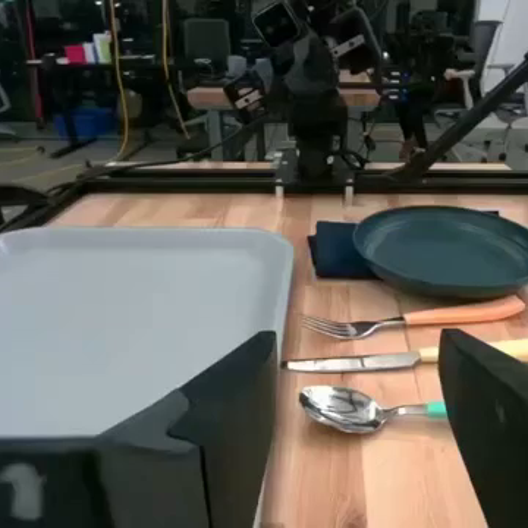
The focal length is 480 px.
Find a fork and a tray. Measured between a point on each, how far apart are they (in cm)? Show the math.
Fork: at (481, 313), depth ≈ 42.1 cm
Tray: at (47, 332), depth ≈ 40.1 cm
Difference across the image ≈ 37.5 cm
Depth difference = 42.1 - 40.1 = 2.0 cm
Distance = √(difference across the image² + depth difference²) = √(37.5² + 2.0²) = 37.6 cm
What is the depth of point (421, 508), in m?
0.261
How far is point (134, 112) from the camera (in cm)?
427.7
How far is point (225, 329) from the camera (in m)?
0.407
